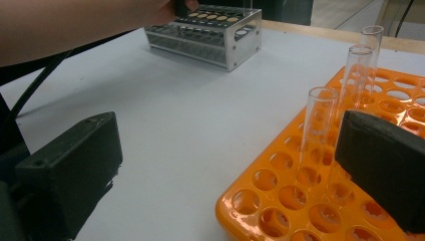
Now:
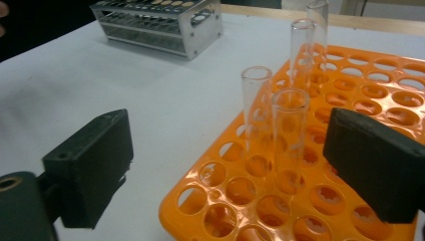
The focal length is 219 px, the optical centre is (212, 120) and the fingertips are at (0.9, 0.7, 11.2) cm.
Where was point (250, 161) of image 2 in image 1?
[300, 171]
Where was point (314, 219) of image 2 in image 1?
[365, 231]
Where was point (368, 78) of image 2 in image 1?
[415, 102]
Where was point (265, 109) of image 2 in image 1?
[317, 125]
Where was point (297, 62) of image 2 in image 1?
[346, 82]
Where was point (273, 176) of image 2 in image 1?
[323, 187]
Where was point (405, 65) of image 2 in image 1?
out of view
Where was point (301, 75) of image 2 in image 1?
[348, 95]
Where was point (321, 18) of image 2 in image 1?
[376, 44]
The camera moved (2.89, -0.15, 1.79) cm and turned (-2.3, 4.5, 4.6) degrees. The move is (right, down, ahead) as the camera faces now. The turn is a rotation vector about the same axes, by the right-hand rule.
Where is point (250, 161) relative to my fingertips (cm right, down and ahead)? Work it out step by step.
Match in image 1: (300, 171)
Lens distortion: small
Without the rotation = (300, 171) rotated by (2.3, -4.5, -4.6) degrees = (283, 154)
Shift in x = 283 - 250 = 33 px
Pixels from centre = 283 - 212 = 71 px
Depth = (focal length × move right - pixels from centre × move ahead) / shift = (219 × 2.89 - 71 × 1.79) / 33 = (632.91 - 127.09) / 33 = 505.82 / 33 = 15.3 cm
Right of the camera = (x - centre x) × depth / focal length = (250 - 212) × 15.3 / 219 = 2.7 cm
Down from the camera = (y - centre y) × depth / focal length = (161 - 120) × 15.3 / 219 = 2.9 cm
Offset = (right, down, depth) - fingertips = (2.7, 2.9, 15.3) - (0.9, 0.7, 11.2) = (1.8, 2.2, 4.1) cm
Between the fingers? no
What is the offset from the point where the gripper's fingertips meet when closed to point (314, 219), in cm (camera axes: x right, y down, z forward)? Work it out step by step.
Match in image 1: (365, 231)
Lens distortion: small
Without the rotation = (365, 231) rotated by (2.3, -4.5, -4.6) degrees = (346, 204)
Shift in x = 346 - 314 = 32 px
Pixels from centre = 346 - 212 = 134 px
Depth = (focal length × move right - pixels from centre × move ahead) / shift = (219 × 2.89 - 134 × 1.79) / 32 = (632.91 - 239.86) / 32 = 393.05 / 32 = 12.3 cm
Right of the camera = (x - centre x) × depth / focal length = (314 - 212) × 12.3 / 219 = 5.7 cm
Down from the camera = (y - centre y) × depth / focal length = (219 - 120) × 12.3 / 219 = 5.6 cm
Offset = (right, down, depth) - fingertips = (5.7, 5.6, 12.3) - (0.9, 0.7, 11.2) = (4.8, 4.9, 1.1) cm
Between the fingers? no
